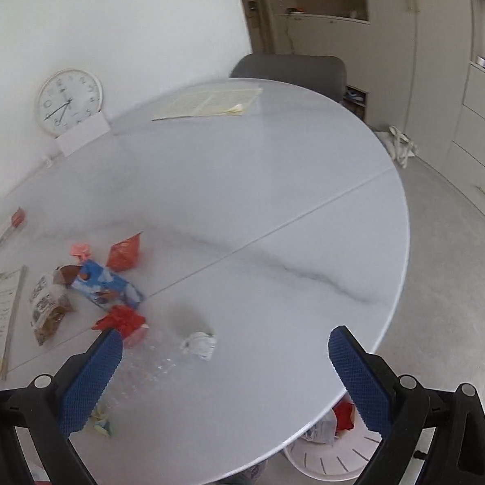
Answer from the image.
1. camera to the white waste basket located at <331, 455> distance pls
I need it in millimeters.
409 mm.
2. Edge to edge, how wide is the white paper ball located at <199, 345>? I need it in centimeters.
3.5 cm.
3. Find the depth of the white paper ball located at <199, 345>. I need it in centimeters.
24.6 cm.
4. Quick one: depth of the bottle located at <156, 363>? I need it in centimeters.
27.5 cm.
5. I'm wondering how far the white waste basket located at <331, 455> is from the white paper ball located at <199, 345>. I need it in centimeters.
48.5 cm.
